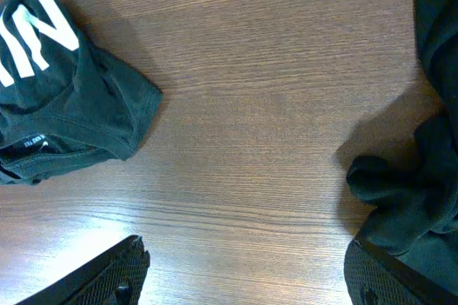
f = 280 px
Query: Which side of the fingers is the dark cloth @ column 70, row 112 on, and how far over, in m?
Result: 0.203 left
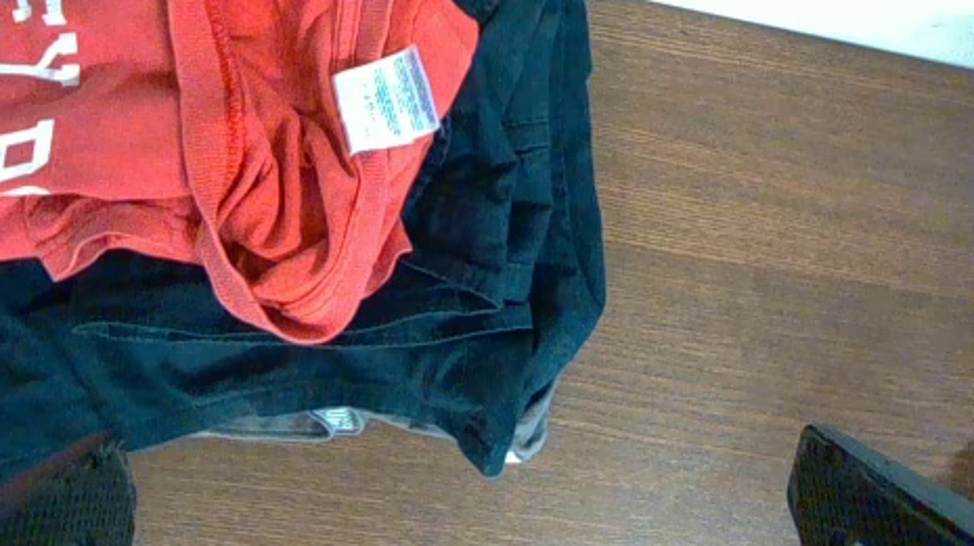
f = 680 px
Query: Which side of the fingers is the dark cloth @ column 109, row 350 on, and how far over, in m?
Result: 0.148 left
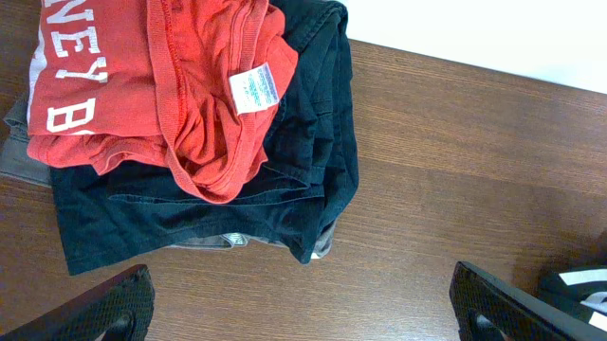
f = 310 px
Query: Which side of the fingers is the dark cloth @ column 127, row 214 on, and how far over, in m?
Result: 0.158 left
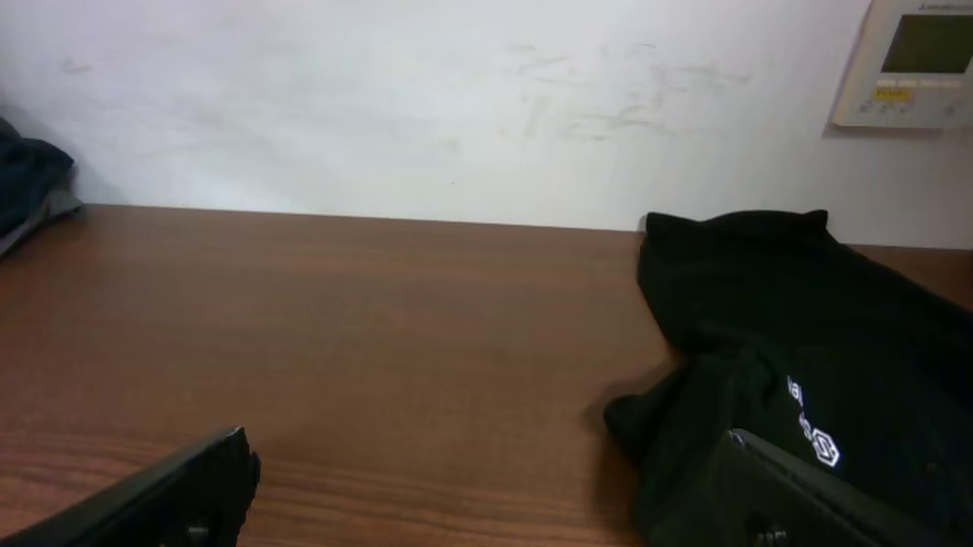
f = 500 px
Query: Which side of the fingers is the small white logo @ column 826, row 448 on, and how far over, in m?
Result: 0.216 right
